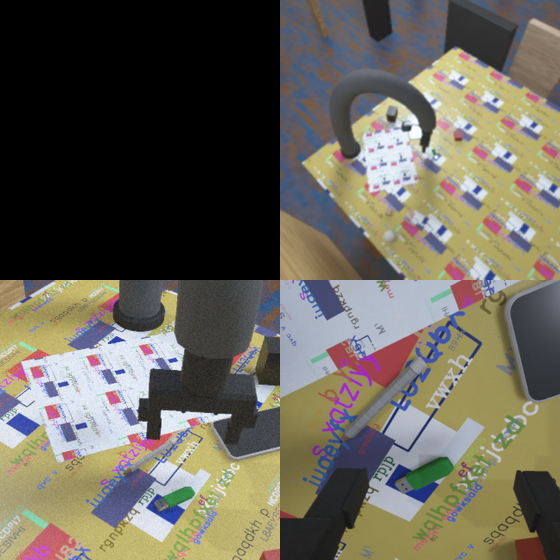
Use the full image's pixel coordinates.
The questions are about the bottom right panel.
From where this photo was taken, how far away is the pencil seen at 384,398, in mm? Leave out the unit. 159
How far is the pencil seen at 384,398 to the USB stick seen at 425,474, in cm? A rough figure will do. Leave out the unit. 7
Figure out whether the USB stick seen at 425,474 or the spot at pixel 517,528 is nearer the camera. USB stick seen at 425,474
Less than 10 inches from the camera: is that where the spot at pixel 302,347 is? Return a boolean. true
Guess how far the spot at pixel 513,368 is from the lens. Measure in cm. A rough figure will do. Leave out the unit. 15
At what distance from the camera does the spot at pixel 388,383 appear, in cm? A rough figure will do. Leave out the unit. 16
